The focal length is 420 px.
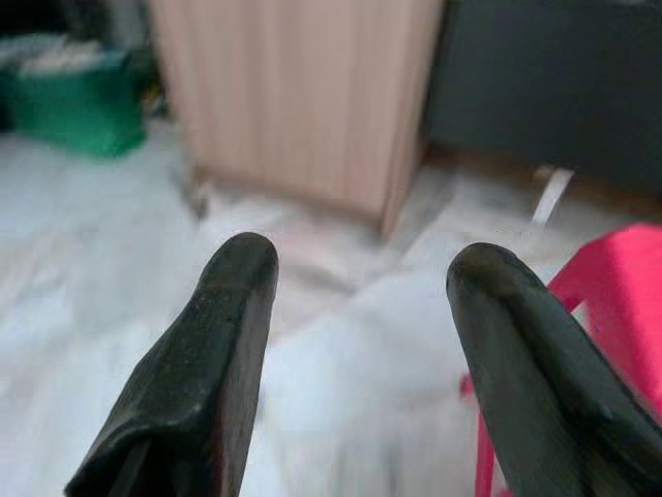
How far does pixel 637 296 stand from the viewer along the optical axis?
0.38m

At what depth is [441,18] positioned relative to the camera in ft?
2.79

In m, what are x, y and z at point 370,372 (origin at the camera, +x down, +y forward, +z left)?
(0.242, 0.812, -0.078)

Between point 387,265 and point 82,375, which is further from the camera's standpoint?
point 387,265

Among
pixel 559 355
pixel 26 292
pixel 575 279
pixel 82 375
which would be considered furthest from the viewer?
pixel 26 292

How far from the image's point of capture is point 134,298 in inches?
35.71

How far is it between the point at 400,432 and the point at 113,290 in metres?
0.67

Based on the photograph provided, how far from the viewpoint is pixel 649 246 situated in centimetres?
43.6

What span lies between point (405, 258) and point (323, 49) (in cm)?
51.2

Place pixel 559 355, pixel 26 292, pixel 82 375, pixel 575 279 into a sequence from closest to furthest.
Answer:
pixel 559 355
pixel 575 279
pixel 82 375
pixel 26 292

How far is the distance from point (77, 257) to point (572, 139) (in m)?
1.16

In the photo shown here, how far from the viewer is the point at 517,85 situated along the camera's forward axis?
87.7 centimetres

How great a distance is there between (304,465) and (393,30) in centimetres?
76.1

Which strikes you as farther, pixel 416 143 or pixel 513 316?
pixel 416 143

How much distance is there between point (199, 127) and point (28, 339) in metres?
0.59

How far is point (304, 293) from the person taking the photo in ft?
3.07

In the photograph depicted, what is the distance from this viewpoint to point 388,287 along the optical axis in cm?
96.1

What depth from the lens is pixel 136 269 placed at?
0.96 m

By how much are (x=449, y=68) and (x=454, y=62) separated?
0.054 ft

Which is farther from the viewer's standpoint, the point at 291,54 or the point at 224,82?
the point at 224,82

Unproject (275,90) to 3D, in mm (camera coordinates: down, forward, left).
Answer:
(-339, 903, 118)

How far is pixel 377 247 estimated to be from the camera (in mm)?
1058

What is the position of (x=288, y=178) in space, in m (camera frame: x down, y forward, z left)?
(-0.173, 1.051, 0.106)
